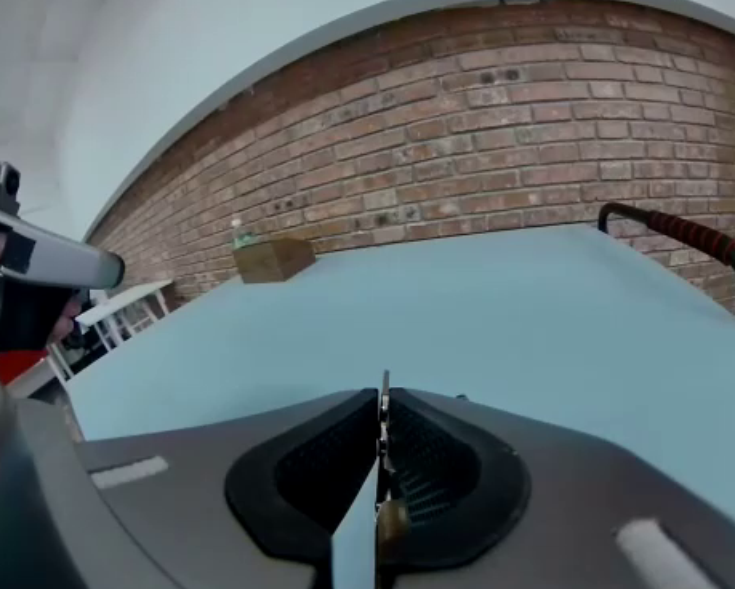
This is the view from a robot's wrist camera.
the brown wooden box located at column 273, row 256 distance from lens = 62 centimetres
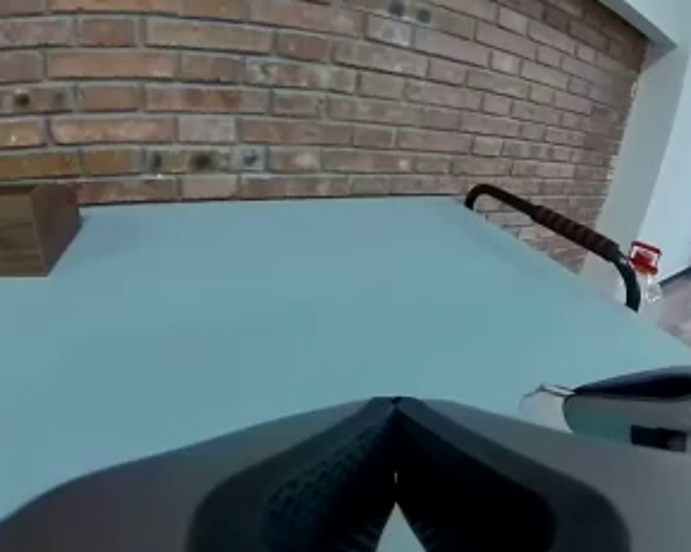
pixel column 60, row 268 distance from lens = 45 centimetres
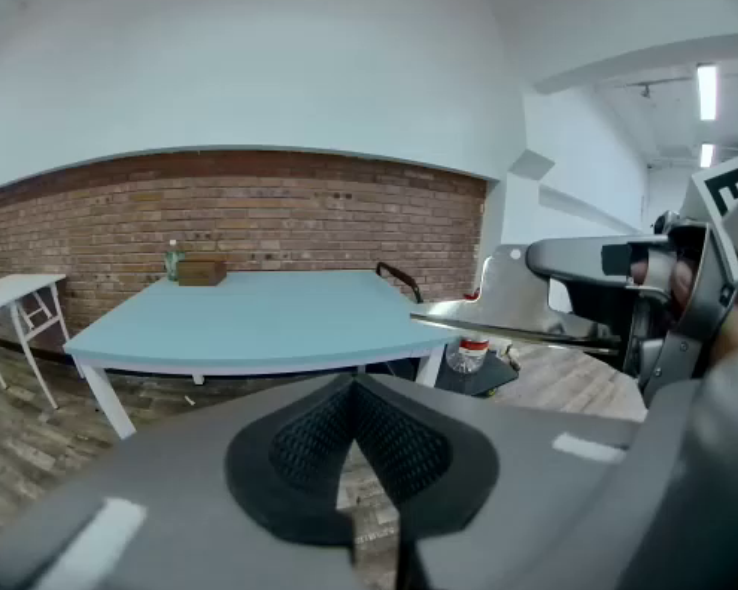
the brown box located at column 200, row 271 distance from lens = 84 centimetres
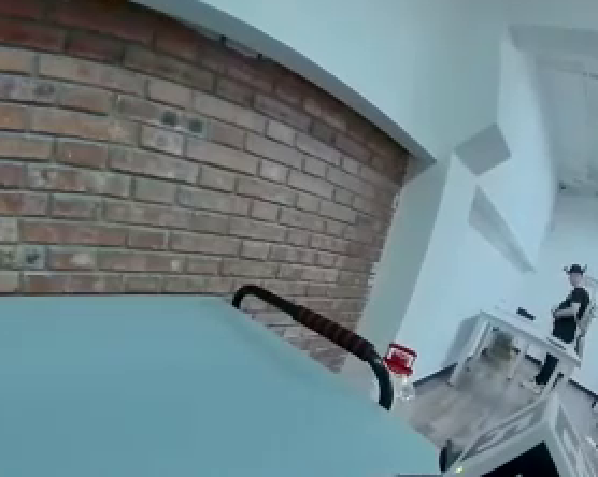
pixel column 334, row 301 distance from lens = 140 centimetres
